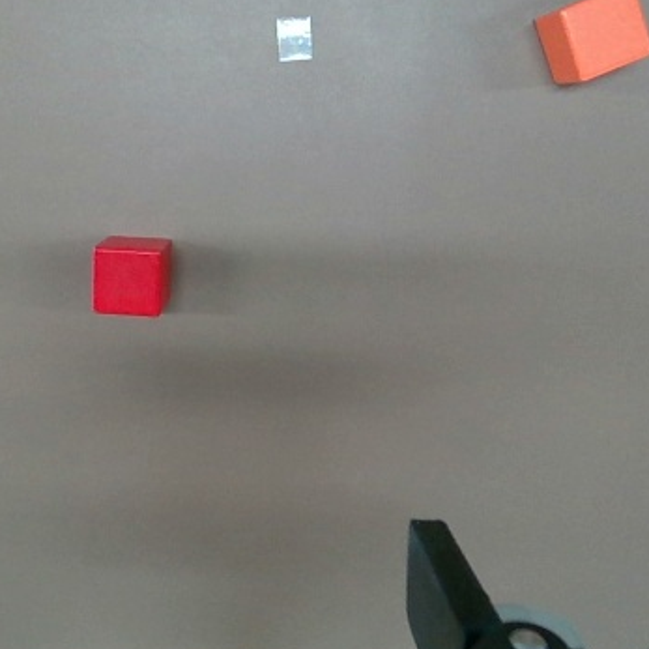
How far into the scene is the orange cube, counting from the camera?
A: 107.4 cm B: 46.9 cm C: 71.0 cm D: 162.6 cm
B
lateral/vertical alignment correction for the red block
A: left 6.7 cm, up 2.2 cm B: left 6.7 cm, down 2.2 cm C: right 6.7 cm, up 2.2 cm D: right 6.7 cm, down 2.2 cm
A
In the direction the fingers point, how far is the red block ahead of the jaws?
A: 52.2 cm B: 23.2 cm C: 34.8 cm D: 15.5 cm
C
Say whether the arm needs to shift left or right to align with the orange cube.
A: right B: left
A
